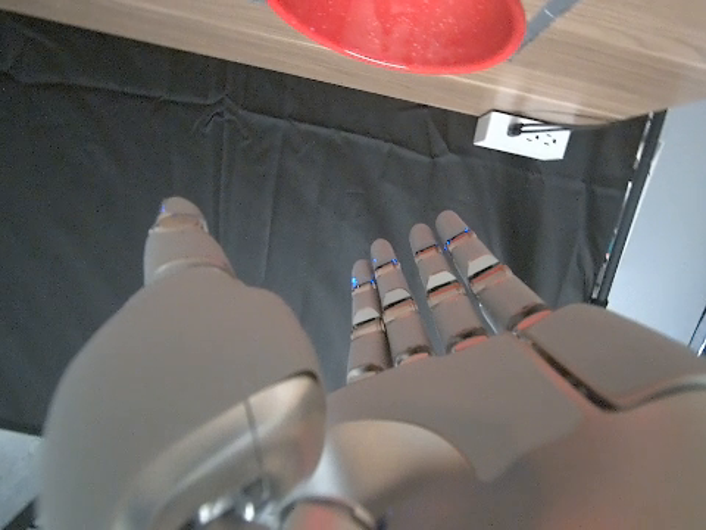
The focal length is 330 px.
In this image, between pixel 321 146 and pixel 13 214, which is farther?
pixel 13 214

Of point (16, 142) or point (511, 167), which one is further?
point (16, 142)

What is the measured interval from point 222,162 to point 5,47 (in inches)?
15.85

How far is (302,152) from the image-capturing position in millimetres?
592

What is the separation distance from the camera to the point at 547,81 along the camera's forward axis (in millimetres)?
348

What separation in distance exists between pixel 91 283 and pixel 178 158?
29.9 centimetres

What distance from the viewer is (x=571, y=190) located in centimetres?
55.7

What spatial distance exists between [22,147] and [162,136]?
26.2 centimetres

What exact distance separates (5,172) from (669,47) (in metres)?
0.97

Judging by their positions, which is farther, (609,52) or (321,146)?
(321,146)

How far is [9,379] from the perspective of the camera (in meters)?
0.73

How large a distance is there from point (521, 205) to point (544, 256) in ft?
0.32

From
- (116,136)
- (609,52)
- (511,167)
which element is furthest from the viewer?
(116,136)

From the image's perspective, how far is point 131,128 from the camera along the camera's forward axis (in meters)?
0.62

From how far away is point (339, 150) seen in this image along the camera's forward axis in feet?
1.92

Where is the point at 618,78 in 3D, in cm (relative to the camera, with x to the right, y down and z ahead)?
(25.1, -16.1, 29.9)

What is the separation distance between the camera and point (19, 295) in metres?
0.69

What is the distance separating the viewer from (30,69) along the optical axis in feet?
2.00

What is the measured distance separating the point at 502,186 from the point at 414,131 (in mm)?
178

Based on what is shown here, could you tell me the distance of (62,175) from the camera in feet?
2.11

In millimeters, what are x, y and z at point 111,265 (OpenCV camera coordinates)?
(-473, 2, 670)

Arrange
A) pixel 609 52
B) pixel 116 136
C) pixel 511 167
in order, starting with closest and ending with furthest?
pixel 609 52 → pixel 511 167 → pixel 116 136

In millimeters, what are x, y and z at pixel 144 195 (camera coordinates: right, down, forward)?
(-389, -120, 640)
